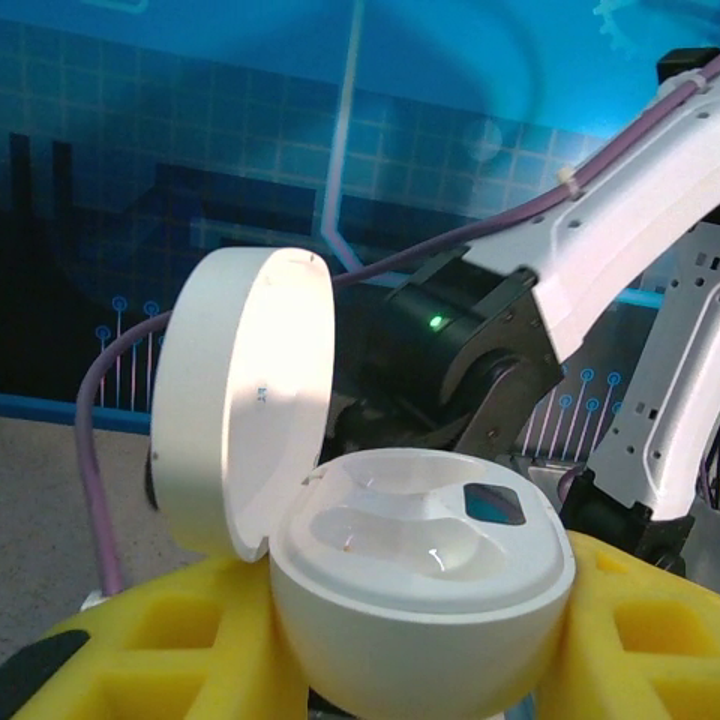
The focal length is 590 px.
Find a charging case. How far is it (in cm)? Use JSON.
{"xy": [423, 566], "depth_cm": 7.2}
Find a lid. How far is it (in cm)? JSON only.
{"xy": [230, 326], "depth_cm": 7.5}
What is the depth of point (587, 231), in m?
0.263
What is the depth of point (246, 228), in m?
0.657
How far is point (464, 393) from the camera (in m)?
0.237
